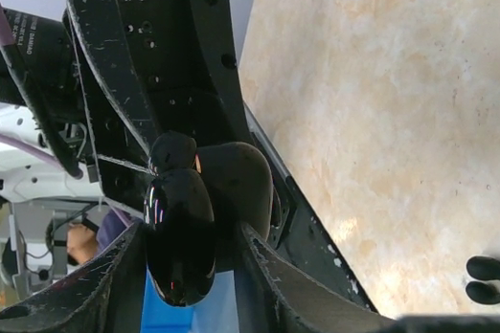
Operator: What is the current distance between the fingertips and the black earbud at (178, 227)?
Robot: Estimated at 2.5 centimetres.
